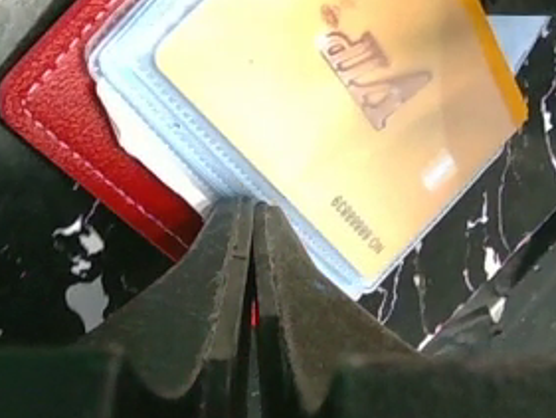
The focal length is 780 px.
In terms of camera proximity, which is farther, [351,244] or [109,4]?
[351,244]

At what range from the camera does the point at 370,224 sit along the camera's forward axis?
166mm

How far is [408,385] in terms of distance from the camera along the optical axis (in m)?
0.034

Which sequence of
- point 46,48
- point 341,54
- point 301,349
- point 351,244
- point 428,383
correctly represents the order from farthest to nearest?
point 351,244 > point 341,54 > point 46,48 > point 301,349 > point 428,383

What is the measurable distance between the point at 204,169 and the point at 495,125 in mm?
76

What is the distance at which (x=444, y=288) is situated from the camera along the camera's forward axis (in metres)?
0.228

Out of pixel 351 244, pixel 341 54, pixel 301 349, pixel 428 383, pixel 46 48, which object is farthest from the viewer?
pixel 351 244

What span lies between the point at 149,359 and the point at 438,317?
0.168 meters

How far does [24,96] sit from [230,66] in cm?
3.2

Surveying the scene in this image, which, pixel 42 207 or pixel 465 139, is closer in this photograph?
pixel 42 207

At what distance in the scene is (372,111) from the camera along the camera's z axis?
0.488 ft

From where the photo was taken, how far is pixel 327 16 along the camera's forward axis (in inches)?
5.15

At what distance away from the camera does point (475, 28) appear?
0.156 metres

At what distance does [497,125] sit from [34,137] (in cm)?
10.6

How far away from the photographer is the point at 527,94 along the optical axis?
8.82 inches

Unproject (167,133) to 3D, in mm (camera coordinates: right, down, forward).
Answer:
(-18, -12, 125)

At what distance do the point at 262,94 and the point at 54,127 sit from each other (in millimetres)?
35

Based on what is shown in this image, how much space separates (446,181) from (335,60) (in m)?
0.051

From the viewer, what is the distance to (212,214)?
0.433 feet

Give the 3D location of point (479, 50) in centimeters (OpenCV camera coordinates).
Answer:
(4.2, -3.3, 15.9)

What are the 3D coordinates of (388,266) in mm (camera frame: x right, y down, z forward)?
(25, 13, 178)

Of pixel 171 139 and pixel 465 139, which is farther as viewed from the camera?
pixel 465 139

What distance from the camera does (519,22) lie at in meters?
0.181
